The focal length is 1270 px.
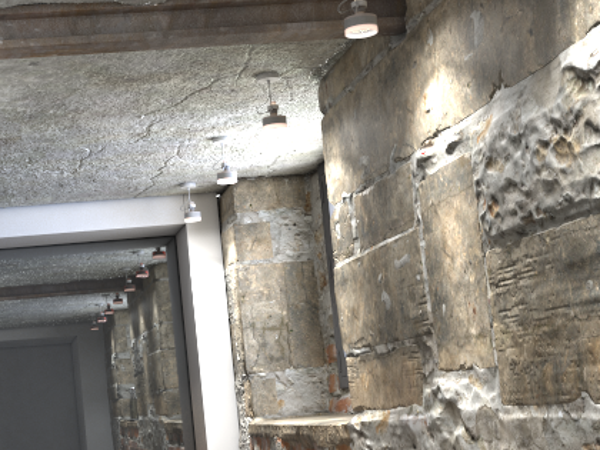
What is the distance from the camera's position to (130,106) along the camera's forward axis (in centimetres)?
411

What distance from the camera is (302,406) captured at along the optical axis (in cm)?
556

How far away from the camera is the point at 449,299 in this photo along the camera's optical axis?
3.02 meters

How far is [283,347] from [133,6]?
8.93 feet

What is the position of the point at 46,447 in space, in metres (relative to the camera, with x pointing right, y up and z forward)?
(-1.22, -1.07, 5.97)

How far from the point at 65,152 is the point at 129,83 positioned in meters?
0.94

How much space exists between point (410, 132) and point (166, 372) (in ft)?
10.6

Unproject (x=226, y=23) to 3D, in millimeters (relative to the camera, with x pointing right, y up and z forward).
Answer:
(-184, 494, 3171)

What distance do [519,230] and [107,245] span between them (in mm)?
3850

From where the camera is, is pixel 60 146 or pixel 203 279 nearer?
pixel 60 146

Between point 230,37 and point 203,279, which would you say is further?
point 203,279

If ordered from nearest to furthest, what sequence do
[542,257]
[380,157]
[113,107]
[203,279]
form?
[542,257] < [380,157] < [113,107] < [203,279]

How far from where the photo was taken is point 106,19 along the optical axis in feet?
10.2

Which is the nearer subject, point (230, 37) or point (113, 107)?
point (230, 37)

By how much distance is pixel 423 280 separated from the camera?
10.4 feet

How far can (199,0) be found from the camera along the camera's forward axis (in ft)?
10.3

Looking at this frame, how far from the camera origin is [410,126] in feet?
10.5

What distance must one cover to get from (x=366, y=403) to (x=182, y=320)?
258 centimetres

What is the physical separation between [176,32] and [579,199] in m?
1.19

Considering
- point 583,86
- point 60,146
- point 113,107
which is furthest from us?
point 60,146

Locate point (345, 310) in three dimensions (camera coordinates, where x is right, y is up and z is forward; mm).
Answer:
(135, -262, 3893)

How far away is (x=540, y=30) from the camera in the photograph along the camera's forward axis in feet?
8.08

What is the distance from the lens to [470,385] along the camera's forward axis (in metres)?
2.93
